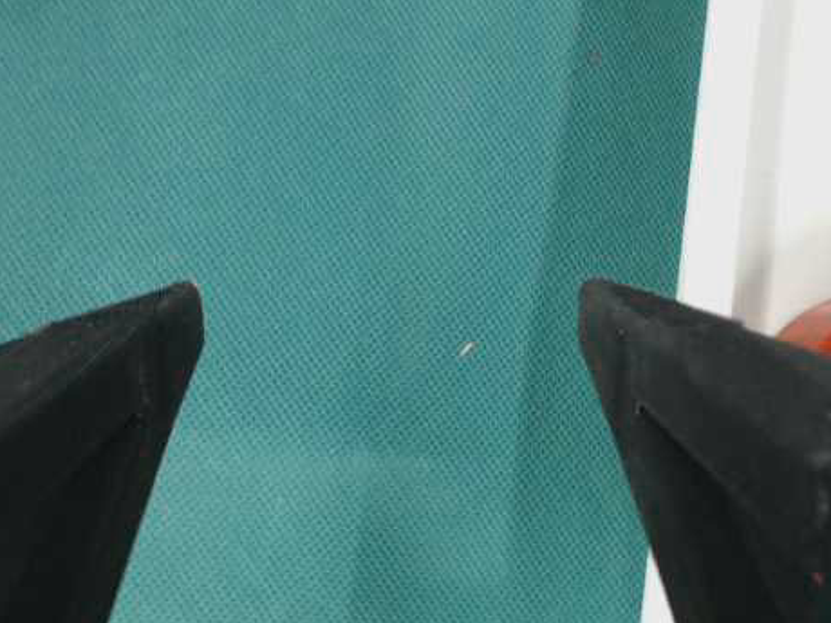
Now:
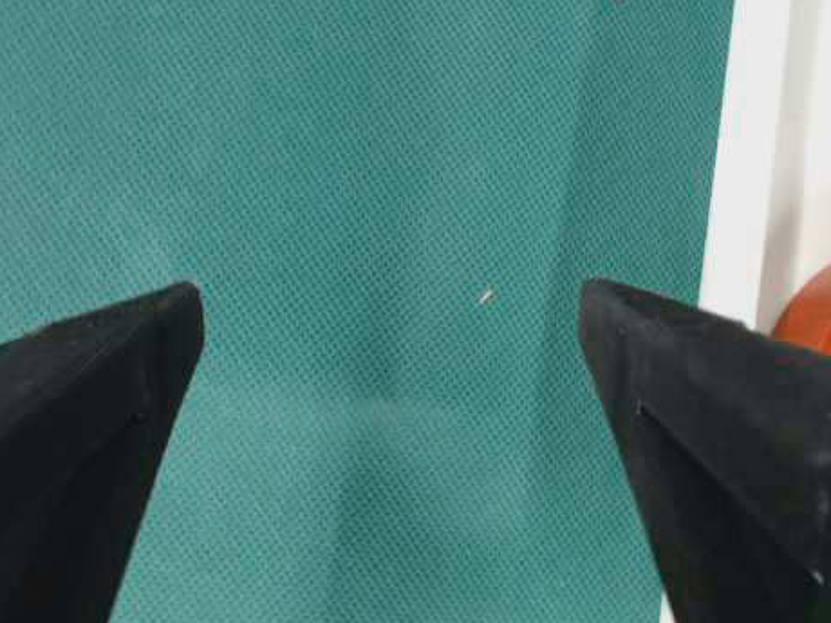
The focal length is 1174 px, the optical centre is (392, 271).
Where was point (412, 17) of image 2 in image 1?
[393, 79]
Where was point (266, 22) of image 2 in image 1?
[252, 87]
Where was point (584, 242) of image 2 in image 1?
[562, 295]
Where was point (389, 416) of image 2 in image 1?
[373, 467]
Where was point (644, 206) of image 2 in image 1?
[620, 259]
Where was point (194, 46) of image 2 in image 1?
[182, 110]
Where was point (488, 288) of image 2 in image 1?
[469, 340]
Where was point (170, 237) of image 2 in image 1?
hidden
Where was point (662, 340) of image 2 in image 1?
on the gripper
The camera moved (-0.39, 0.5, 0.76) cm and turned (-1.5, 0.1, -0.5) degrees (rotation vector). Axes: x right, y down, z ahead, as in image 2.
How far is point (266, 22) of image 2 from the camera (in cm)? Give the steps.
Match in image 1: (252, 87)
Lens distortion: small
Without the rotation = (252, 87) rotated by (1.5, -0.1, 0.5) degrees = (251, 54)
Shift in y = 54 - 22 = 32 px
Pixels from centre = 54 - 271 = -217 px
Depth = (focal length · move down - pixels from centre · move ahead) / shift = (1174 · 0.5 - (-217) · 0.76) / 32 = (587 - (-164.92)) / 32 = 751.92 / 32 = 23.5 cm
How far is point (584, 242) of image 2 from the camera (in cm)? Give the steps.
Match in image 1: (562, 295)
Lens distortion: small
Without the rotation = (562, 295) rotated by (1.5, -0.1, 0.5) degrees = (560, 266)
Shift in x = 560 - 584 = -24 px
Pixels from centre = 560 - 392 = 168 px
Depth = (focal length · move right - pixels from centre · move ahead) / shift = (1174 · (-0.39) - 168 · 0.76) / (-24) = (-457.86 - 127.68) / (-24) = -585.54 / (-24) = 24.4 cm
